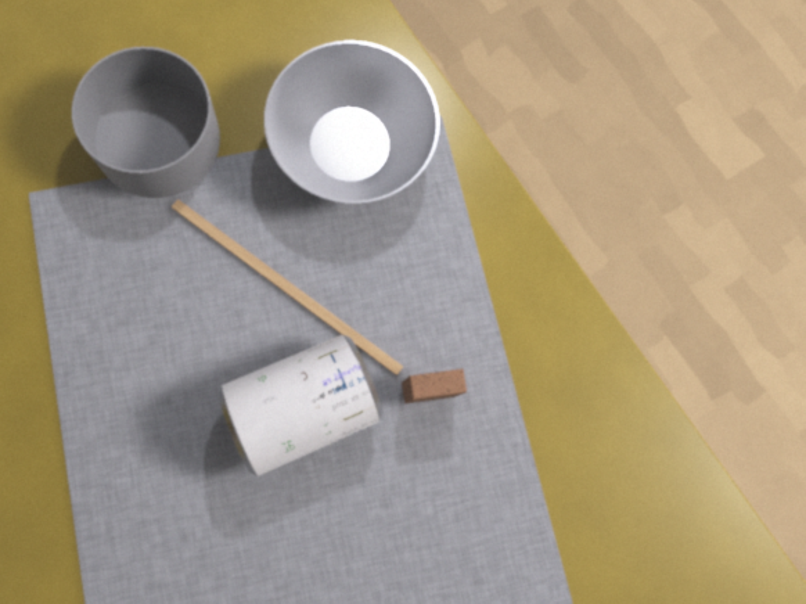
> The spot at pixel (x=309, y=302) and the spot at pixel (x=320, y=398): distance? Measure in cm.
10.9
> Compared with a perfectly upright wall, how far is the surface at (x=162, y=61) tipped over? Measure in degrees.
0
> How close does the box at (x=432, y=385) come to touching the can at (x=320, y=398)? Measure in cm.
2.4
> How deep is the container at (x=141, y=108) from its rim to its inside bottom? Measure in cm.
5.8
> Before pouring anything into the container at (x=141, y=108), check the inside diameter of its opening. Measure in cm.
10.7
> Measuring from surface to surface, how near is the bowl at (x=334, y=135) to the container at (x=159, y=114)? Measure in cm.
4.3
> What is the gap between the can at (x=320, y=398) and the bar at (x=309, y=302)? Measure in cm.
1.2
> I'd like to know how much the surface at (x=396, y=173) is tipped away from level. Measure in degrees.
52
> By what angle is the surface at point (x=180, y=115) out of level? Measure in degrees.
0
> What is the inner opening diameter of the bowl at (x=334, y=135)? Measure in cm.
14.1
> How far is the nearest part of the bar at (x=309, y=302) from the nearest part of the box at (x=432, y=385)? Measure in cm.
0.7
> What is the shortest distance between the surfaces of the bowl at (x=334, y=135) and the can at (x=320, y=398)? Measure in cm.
10.6
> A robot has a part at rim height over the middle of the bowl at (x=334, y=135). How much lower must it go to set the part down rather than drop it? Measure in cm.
5.0
